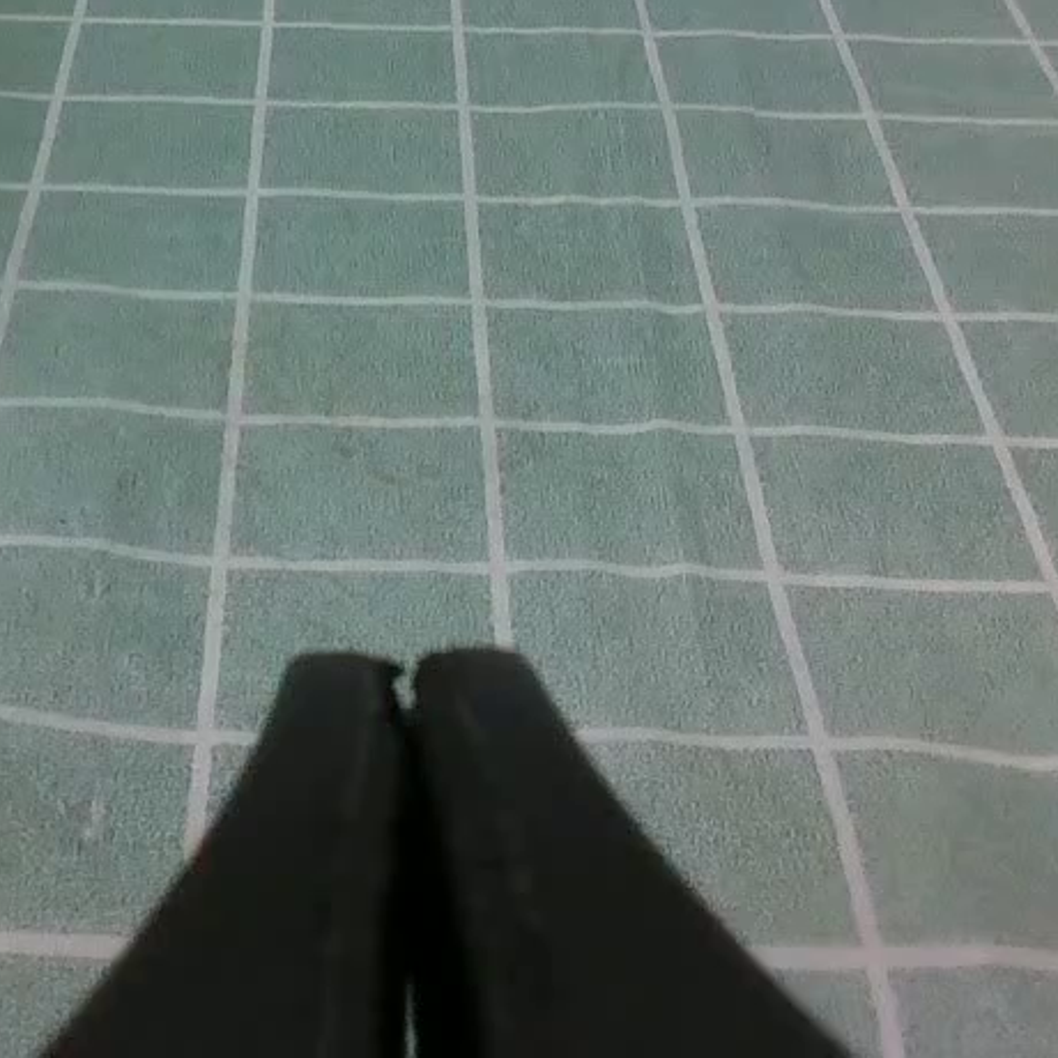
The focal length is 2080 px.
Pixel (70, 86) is 0.0 centimeters above the tabletop.
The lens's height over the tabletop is 24.5 centimeters.
